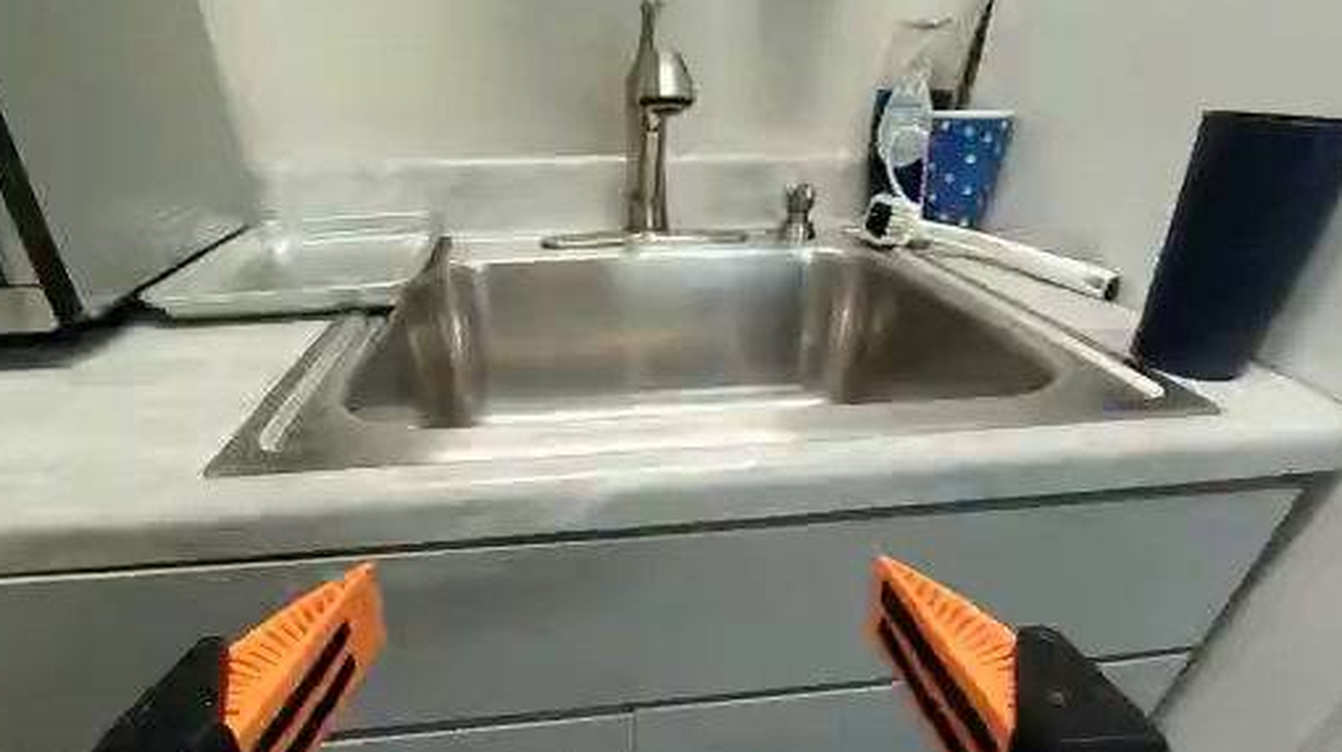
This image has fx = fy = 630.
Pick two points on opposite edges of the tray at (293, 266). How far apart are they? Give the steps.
Physical span ≈ 26.0 cm
Edge pixels: (162, 278), (424, 256)
Span in the image = √((424 − 162)² + (278 − 256)²) = 263 px
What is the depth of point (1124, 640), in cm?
48.2
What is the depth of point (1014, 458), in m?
0.37
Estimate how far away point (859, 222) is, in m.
0.88
